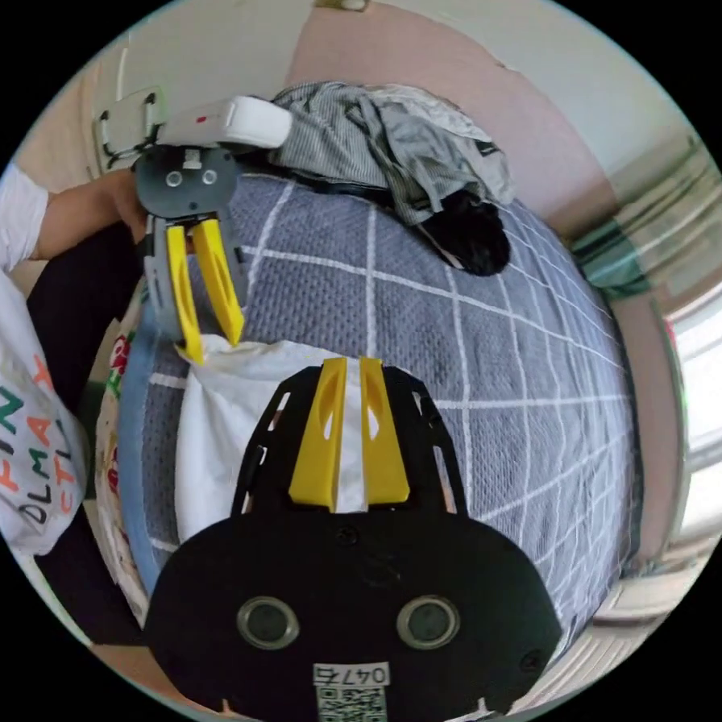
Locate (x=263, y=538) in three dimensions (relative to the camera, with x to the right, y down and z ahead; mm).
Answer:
(-24, 43, 42)

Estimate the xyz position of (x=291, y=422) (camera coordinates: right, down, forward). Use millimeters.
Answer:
(-26, 23, 80)

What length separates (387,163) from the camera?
10.93 inches

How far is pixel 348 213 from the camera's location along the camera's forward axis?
0.301 metres

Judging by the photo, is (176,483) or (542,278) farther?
(542,278)

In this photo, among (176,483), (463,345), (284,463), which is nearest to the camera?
(284,463)

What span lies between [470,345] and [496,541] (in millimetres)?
306

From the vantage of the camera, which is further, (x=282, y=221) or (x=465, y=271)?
(x=465, y=271)

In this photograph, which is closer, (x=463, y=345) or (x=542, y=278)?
(x=463, y=345)

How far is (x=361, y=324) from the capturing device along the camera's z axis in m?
0.256

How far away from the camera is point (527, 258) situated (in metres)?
0.503

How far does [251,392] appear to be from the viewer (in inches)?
7.77

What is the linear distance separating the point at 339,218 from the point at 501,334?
1.057 ft

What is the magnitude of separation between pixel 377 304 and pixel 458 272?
18.1 cm

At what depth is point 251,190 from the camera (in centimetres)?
25.4

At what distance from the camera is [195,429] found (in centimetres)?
16.9

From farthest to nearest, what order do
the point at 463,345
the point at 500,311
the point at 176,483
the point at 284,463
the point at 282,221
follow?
the point at 500,311 → the point at 463,345 → the point at 282,221 → the point at 176,483 → the point at 284,463

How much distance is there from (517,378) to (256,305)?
0.403 metres

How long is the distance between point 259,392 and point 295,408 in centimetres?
13.4

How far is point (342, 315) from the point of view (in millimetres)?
250

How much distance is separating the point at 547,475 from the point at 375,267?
478mm

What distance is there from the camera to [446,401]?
26.9 centimetres

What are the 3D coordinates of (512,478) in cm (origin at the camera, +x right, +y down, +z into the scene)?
(23.4, 18.1, 27.4)
